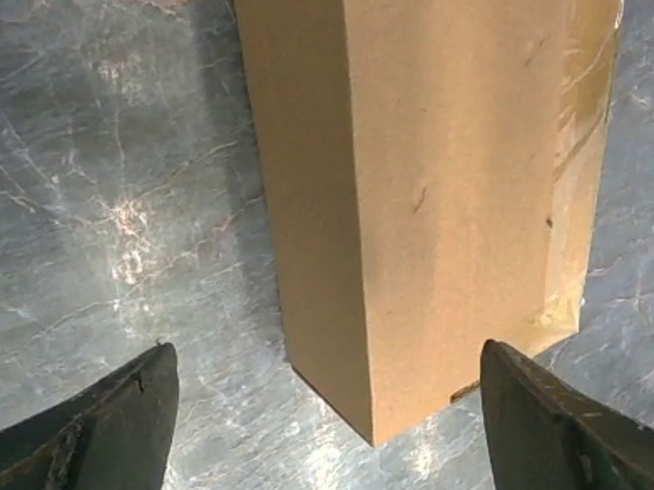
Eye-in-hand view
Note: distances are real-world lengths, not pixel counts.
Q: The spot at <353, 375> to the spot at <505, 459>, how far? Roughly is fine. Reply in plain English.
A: The actual distance between the spot at <353, 375> and the spot at <505, 459> is close to 69mm.
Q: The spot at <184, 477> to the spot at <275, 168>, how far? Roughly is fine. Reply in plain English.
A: The actual distance between the spot at <184, 477> and the spot at <275, 168> is close to 115mm.
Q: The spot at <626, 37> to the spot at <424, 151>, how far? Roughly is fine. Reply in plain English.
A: The actual distance between the spot at <626, 37> and the spot at <424, 151> is close to 160mm.
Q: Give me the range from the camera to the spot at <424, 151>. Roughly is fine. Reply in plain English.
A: The spot at <424, 151> lies at roughly 158mm from the camera.
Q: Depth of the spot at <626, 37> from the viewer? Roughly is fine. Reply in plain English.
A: Along the camera's viewing axis, the spot at <626, 37> is 268mm out.
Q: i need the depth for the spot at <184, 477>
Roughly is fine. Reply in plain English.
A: Along the camera's viewing axis, the spot at <184, 477> is 224mm out.
